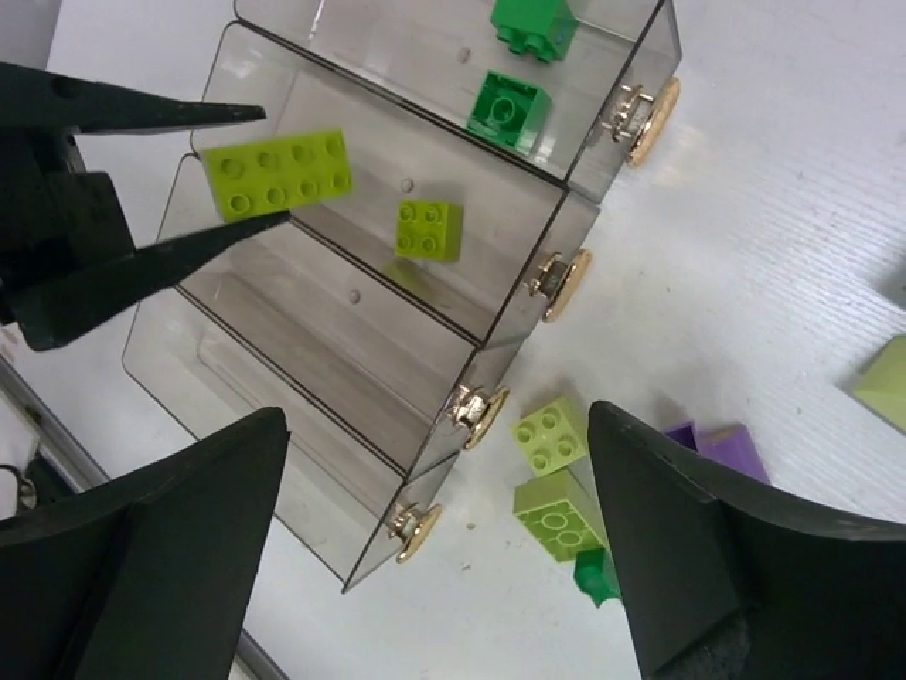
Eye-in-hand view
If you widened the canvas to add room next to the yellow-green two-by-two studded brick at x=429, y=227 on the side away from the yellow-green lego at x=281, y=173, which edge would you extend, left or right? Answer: Right
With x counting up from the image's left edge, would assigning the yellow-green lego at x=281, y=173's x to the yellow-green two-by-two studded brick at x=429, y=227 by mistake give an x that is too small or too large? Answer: Too small
